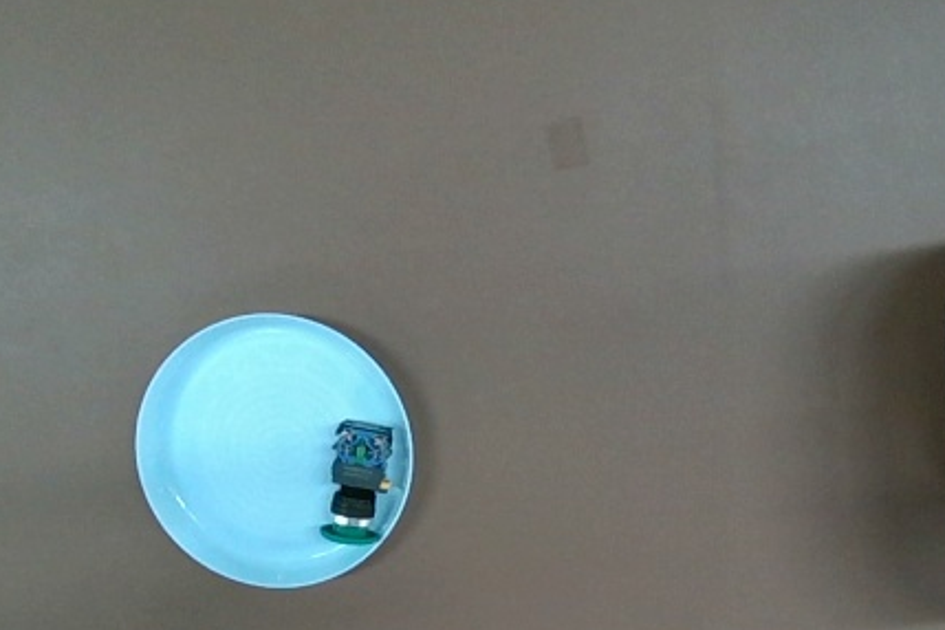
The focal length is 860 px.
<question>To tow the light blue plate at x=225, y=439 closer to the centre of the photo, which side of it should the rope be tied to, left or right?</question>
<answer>right</answer>
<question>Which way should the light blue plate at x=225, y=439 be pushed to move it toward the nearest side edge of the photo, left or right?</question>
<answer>left</answer>
